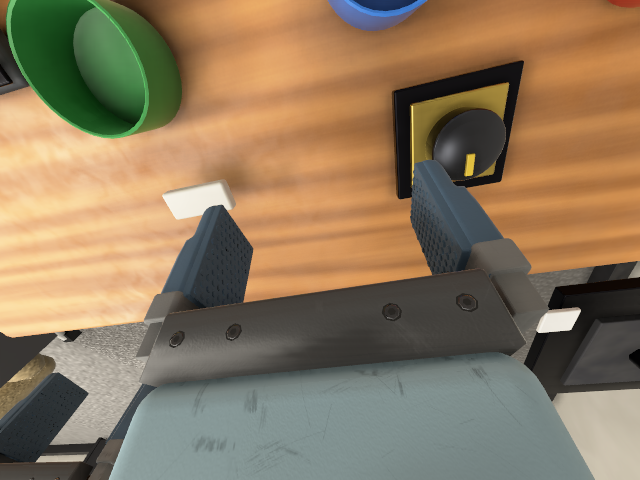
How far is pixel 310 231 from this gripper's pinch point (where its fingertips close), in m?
0.162

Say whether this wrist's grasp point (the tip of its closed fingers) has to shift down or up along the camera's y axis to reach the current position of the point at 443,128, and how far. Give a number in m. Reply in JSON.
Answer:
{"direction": "up", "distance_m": 0.072}

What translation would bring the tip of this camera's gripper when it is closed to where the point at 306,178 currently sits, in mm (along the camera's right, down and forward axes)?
(-15, -50, 126)

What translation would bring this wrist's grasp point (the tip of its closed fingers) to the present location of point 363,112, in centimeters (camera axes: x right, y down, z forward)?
(3.9, -10.2, 9.1)

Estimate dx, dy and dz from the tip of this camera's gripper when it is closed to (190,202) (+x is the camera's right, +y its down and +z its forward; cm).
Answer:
(-12.2, -2.0, 9.5)

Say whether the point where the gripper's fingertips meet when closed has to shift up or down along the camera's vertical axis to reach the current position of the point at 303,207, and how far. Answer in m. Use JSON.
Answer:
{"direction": "up", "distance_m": 0.022}

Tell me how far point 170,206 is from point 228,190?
5.9 cm

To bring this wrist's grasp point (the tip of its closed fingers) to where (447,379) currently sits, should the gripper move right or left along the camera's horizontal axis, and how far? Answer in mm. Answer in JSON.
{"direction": "right", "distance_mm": 25}

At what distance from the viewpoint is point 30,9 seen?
0.160 metres

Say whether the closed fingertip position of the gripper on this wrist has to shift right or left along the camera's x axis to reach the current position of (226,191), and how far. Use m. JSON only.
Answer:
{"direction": "left", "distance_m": 0.086}

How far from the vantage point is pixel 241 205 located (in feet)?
0.907

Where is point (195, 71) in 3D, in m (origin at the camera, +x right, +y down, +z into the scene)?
(-0.108, -0.146, 0.209)

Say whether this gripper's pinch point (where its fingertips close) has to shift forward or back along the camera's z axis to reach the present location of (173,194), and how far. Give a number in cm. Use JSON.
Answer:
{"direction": "forward", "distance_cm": 9.2}

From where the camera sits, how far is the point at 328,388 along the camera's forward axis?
5.3 cm

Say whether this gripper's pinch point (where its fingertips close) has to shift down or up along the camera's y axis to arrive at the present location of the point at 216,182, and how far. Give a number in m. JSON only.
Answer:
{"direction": "up", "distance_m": 0.037}

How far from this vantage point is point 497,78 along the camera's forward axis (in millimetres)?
194

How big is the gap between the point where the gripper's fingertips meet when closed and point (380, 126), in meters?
0.144

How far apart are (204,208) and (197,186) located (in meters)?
0.021

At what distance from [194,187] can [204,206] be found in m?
0.019

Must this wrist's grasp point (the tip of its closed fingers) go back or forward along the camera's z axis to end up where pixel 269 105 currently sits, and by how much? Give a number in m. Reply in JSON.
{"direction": "forward", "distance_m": 0.090}
